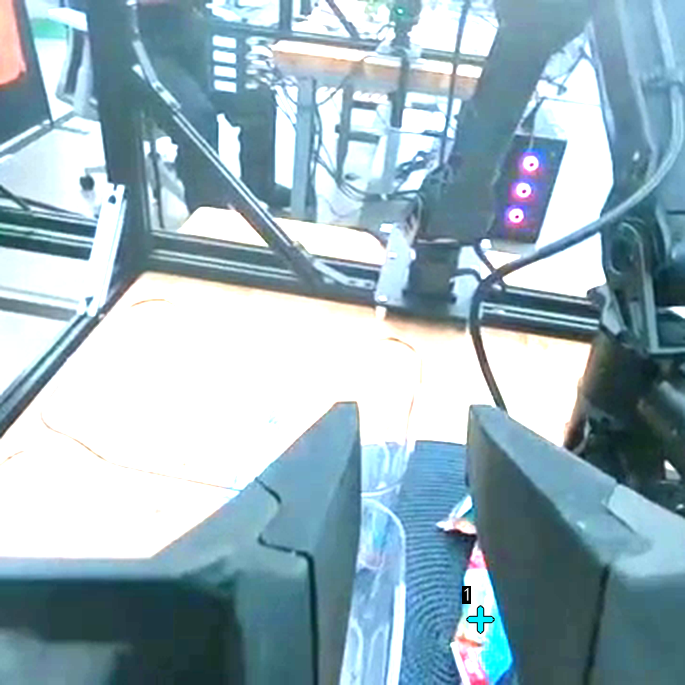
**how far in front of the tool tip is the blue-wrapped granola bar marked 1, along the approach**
0.228m.

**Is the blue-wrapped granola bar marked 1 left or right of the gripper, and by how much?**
0.074m to the right.

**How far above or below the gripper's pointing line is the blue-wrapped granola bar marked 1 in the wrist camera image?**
0.265m down.

